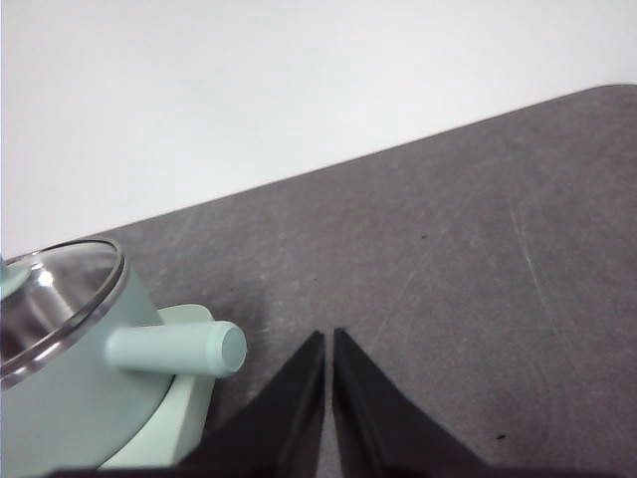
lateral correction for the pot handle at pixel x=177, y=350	left
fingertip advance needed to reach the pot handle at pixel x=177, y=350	11 centimeters
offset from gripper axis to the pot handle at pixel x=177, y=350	left: 9 centimeters; down: 8 centimeters
